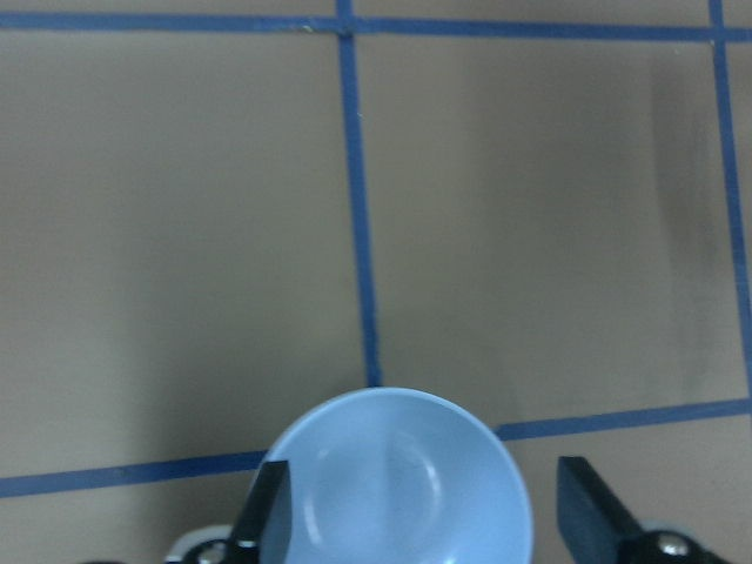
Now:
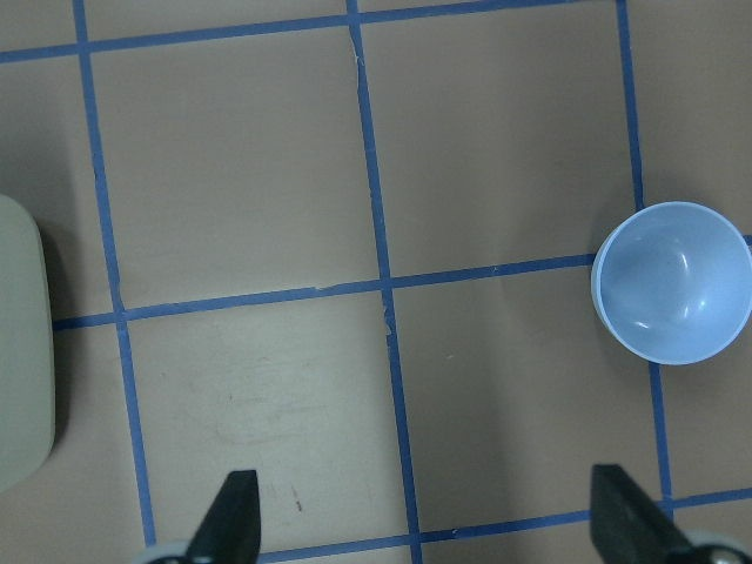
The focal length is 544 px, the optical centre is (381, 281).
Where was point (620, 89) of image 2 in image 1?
[345, 185]
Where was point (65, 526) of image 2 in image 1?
out of view
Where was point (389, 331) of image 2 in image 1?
out of view
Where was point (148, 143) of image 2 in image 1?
out of view
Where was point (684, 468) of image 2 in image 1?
out of view
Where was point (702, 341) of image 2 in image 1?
out of view
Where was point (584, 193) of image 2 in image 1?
[281, 345]
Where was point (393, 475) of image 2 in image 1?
out of view
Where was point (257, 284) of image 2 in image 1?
out of view
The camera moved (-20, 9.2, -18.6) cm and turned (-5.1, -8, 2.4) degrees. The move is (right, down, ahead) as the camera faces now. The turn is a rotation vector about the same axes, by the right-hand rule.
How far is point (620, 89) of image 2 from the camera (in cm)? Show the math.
Same point in image 1: (345, 185)
Lens distortion: small
Corrected for the turn = (345, 185) rotated by (5.1, 8, -2.4) degrees = (416, 134)
Parallax in x = 416 - 620 = -204 px
Pixels from centre = 416 - 381 = 35 px
Depth = (focal length * move right - pixels from centre * move ahead) / parallax = (544 * (-20) - 35 * (-18.6)) / (-204) = (-10880 - (-651)) / (-204) = -10229 / (-204) = 50.1 cm
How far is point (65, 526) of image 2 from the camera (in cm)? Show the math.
Same point in image 1: out of view, so can't triangulate
Estimated depth ~ 50.0 cm
